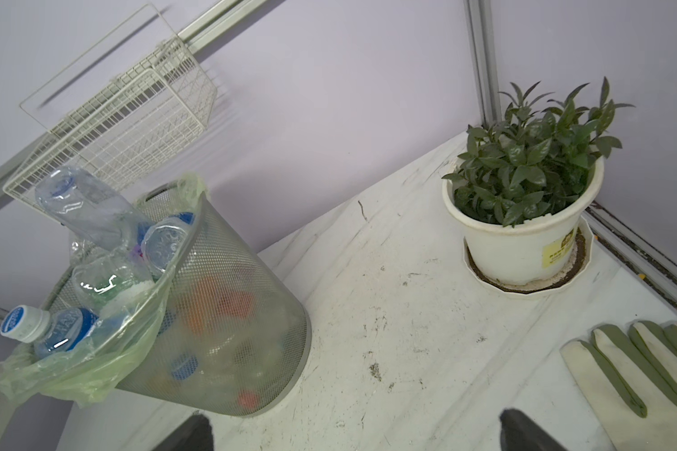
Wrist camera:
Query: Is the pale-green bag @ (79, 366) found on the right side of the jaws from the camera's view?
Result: no
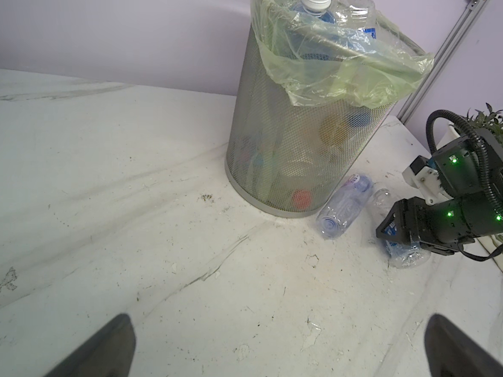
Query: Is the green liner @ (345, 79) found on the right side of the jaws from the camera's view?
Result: yes
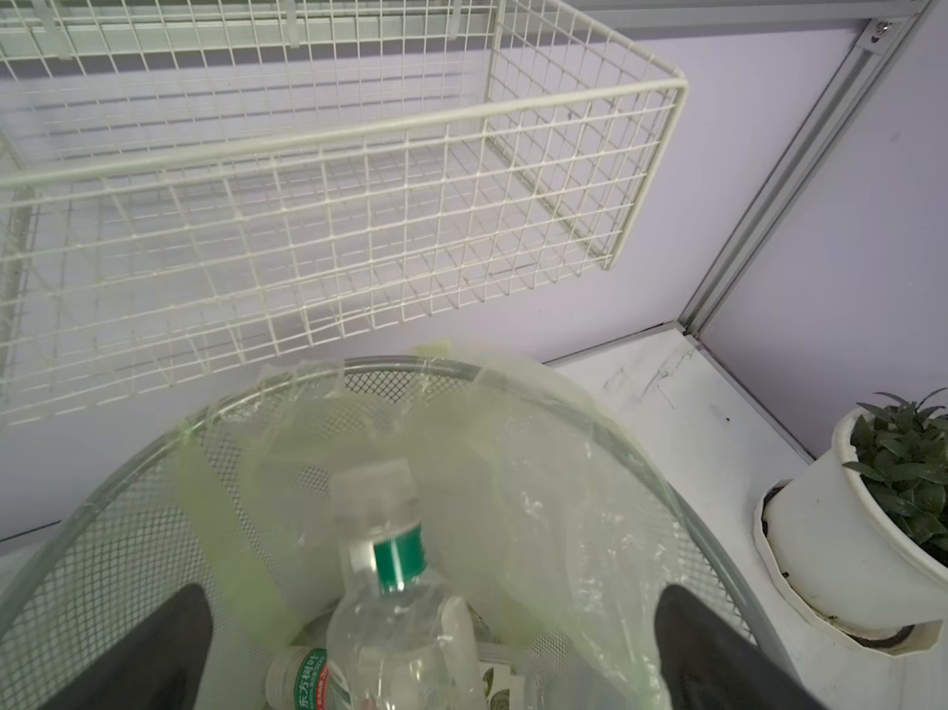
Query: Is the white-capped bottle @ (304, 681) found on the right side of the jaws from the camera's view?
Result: no
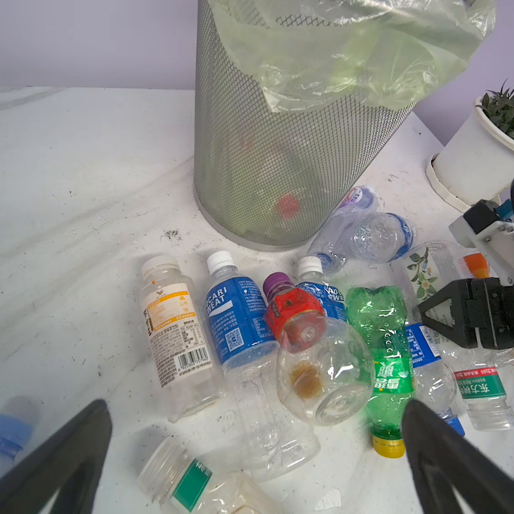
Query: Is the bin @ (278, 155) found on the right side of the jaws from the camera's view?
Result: yes
